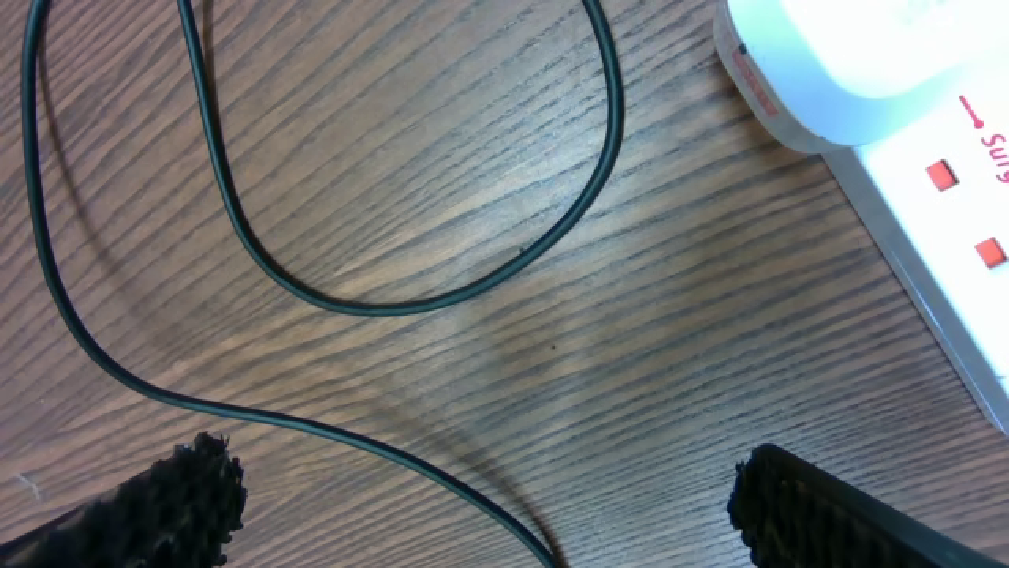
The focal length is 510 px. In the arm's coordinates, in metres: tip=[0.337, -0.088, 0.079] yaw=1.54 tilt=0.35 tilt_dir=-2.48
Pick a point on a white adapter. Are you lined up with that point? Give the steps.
White adapter: at (891, 103)
Spot straight below the gripper: (558, 341)
Offset right in the picture ≈ 0.070 m
Offset up in the picture ≈ 0.068 m
Picture right, in the arm's axes = (cos(yaw), sin(yaw)) = (cos(1.54), sin(1.54)) = (0.031, 1.000)
Picture up, in the arm's axes = (-sin(yaw), cos(yaw)) = (-1.000, 0.031)
Move = offset right × picture right + offset up × picture up = 0.070 × (0.031, 1.000) + 0.068 × (-1.000, 0.031) = (-0.066, 0.072) m
Target = tip + move = (0.337, -0.088) + (-0.066, 0.072) = (0.271, -0.016) m
Distance to move = √((-0.066)² + 0.072²) = 0.098 m
Lined up (within 0.02 m)? 0.098 ≥ 0.02, so no
